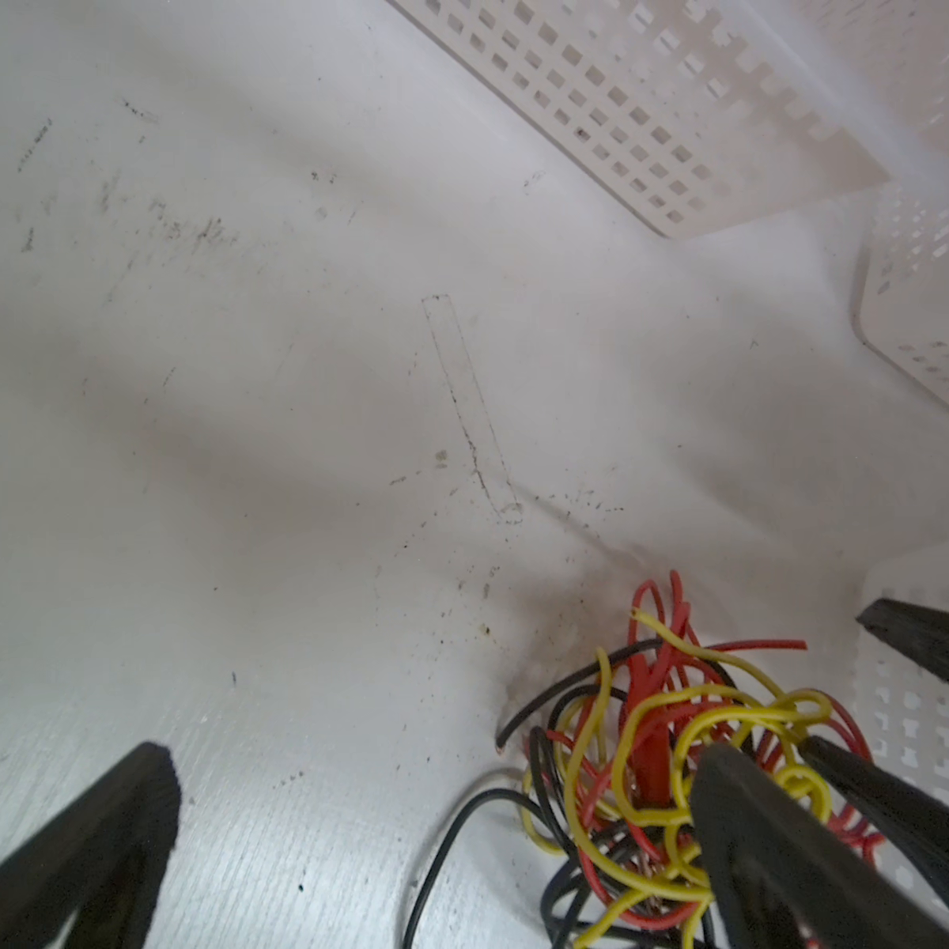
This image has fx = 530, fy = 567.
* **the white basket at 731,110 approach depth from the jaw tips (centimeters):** 13.7
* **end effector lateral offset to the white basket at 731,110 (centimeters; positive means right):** 9.6
